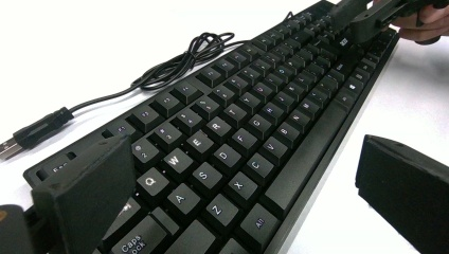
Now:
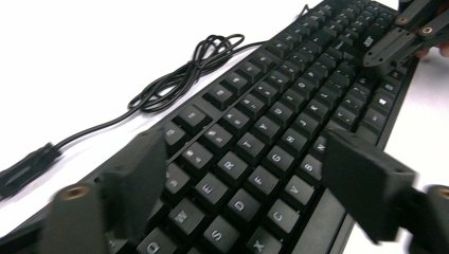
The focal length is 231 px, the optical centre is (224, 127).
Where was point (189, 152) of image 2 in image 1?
[182, 116]
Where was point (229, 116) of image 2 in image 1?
[217, 91]
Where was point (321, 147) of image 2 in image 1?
[296, 118]
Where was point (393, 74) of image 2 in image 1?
[363, 67]
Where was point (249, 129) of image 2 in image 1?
[234, 101]
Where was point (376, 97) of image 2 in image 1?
[346, 83]
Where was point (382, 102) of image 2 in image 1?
[352, 87]
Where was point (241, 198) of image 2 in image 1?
[225, 150]
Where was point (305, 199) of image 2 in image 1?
[279, 154]
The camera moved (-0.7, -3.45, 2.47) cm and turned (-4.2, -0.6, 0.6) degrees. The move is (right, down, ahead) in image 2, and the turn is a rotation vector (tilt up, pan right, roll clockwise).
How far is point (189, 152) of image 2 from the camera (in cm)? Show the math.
Match in image 1: (182, 116)
Lens distortion: small
With the camera's turn undone = (182, 116) rotated by (4.2, 0.6, -0.6) degrees = (184, 99)
Parallax in y = 99 - 152 = -53 px
Pixels from centre = 99 - 127 = -28 px
Depth = (focal length · move down - pixels from centre · move ahead) / parallax = (231 · (-3.45) - (-28) · 2.47) / (-53) = (-796.95 - (-69.16)) / (-53) = -727.79 / (-53) = 13.7 cm
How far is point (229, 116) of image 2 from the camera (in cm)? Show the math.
Match in image 1: (217, 91)
Lens distortion: small
With the camera's turn undone = (217, 91) rotated by (4.2, 0.6, -0.6) degrees = (219, 73)
Parallax in y = 73 - 116 = -43 px
Pixels from centre = 73 - 127 = -54 px
Depth = (focal length · move down - pixels from centre · move ahead) / parallax = (231 · (-3.45) - (-54) · 2.47) / (-43) = (-796.95 - (-133.38)) / (-43) = -663.57 / (-43) = 15.4 cm
